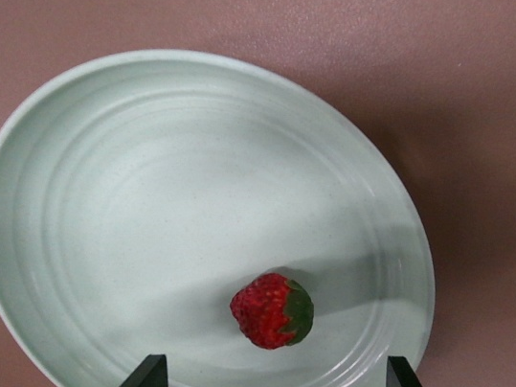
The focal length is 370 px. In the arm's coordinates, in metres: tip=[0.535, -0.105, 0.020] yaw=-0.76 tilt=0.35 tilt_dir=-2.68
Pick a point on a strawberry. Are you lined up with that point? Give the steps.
Strawberry: at (272, 309)
Going straight down, the gripper lands at: (287, 327)
Offset right in the picture ≈ -0.001 m
Offset up in the picture ≈ 0.029 m
Picture right, in the arm's axes = (cos(yaw), sin(yaw)) = (cos(-0.76), sin(-0.76)) = (0.725, -0.689)
Picture up, in the arm's axes = (-sin(yaw), cos(yaw)) = (0.689, 0.725)
Move = offset right * picture right + offset up * picture up = -0.001 * (0.725, -0.689) + 0.029 * (0.689, 0.725) = (0.019, 0.022) m
New position = tip + move = (0.535, -0.105) + (0.019, 0.022) = (0.554, -0.083) m
Distance to move = sqrt(0.019^2 + 0.022^2) = 0.029 m
Lined up (within 0.02 m)? 0.029 >= 0.02, so no
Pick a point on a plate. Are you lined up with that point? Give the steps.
Plate: at (161, 176)
Going straight down, the gripper lands at: (287, 327)
Offset right in the picture ≈ -0.054 m
Offset up in the picture ≈ 0.077 m
Picture right, in the arm's axes = (cos(yaw), sin(yaw)) = (cos(-0.76), sin(-0.76)) = (0.725, -0.689)
Picture up, in the arm's axes = (-sin(yaw), cos(yaw)) = (0.689, 0.725)
Move = offset right * picture right + offset up * picture up = -0.054 * (0.725, -0.689) + 0.077 * (0.689, 0.725) = (0.014, 0.093) m
New position = tip + move = (0.535, -0.105) + (0.014, 0.093) = (0.549, -0.012) m
Distance to move = sqrt(0.014^2 + 0.093^2) = 0.094 m
Lined up (within 0.02 m)? 0.094 >= 0.02, so no
